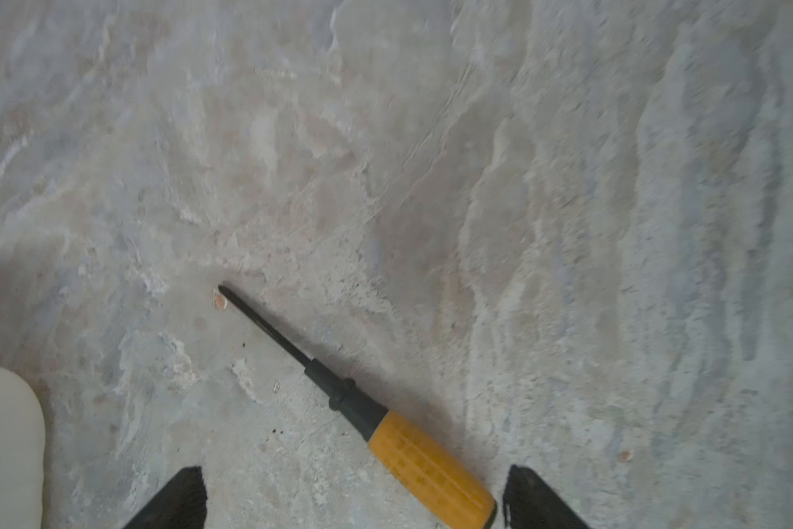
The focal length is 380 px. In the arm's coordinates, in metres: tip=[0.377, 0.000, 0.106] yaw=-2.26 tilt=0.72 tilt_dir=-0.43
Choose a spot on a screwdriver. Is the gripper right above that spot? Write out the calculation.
Screwdriver: pixel (425, 467)
Where the gripper would land: (393, 426)
Gap right in the image ≈ 0.013 m
Gap up in the image ≈ -0.014 m
Image right, in the arm's axes = (cos(yaw), sin(yaw)) = (cos(-2.26), sin(-2.26)) = (-0.636, -0.772)
Image up, in the arm's axes = (-sin(yaw), cos(yaw)) = (0.772, -0.636)
Move = gap right × image right + gap up × image up = 0.013 × (-0.636, -0.772) + (-0.014) × (0.772, -0.636) = (-0.019, -0.001) m
Target = tip + move = (0.377, 0.000) + (-0.019, -0.001) = (0.358, -0.001) m
Distance to move = √((-0.019)² + (-0.001)²) = 0.019 m
Lined up (within 0.02 m)? 0.019 < 0.02, so yes
